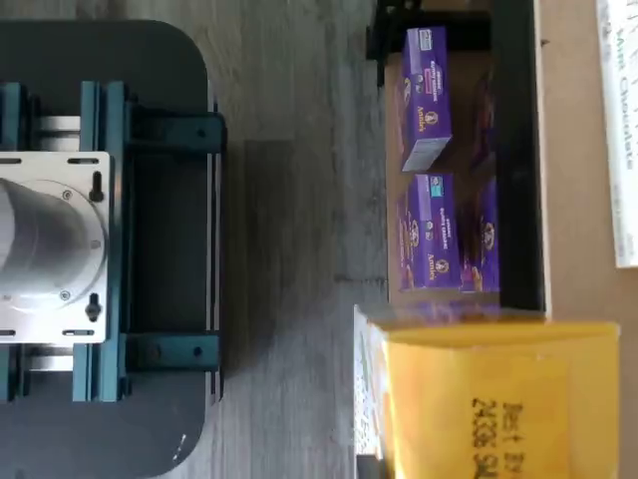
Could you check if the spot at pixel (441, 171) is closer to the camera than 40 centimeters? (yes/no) No
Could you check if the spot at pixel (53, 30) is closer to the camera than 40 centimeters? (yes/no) No
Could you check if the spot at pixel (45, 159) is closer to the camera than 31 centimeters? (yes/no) No
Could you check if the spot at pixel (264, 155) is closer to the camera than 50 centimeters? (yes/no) No
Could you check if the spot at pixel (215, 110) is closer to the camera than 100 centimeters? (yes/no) Yes
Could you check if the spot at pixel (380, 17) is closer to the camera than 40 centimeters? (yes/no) No
